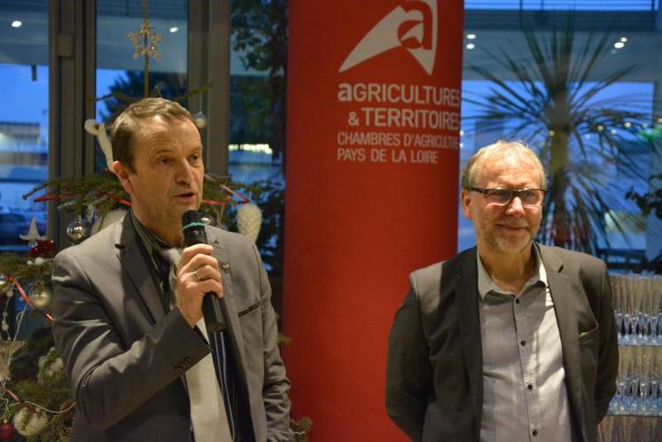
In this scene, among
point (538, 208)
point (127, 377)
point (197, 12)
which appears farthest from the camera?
point (197, 12)

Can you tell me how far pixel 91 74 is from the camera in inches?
200

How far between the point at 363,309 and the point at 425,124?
3.06ft

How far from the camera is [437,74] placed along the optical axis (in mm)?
4223

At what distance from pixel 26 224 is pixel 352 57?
7.71ft

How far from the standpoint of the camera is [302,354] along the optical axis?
14.1ft

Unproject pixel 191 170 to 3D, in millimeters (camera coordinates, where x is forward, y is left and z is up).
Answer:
(1951, 310, 112)

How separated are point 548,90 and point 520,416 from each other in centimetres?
406

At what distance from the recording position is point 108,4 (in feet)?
17.0

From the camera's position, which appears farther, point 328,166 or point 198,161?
point 328,166

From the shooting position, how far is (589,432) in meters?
2.23

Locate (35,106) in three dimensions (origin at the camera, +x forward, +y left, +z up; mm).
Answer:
(5180, 1748, 675)

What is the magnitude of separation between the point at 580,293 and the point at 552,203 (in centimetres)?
364

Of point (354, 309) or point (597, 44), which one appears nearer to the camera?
point (354, 309)

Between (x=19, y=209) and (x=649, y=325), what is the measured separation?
3.59 meters

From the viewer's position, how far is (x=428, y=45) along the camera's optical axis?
4188 mm

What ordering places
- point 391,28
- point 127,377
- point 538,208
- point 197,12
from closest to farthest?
1. point 127,377
2. point 538,208
3. point 391,28
4. point 197,12

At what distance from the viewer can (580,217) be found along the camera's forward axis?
584 cm

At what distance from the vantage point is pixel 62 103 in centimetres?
507

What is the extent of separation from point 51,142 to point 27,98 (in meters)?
0.33

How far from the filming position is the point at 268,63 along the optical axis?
532 centimetres

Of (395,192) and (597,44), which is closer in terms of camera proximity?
(395,192)

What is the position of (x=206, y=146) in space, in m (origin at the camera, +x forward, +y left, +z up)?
(5.16, 0.73, 0.44)
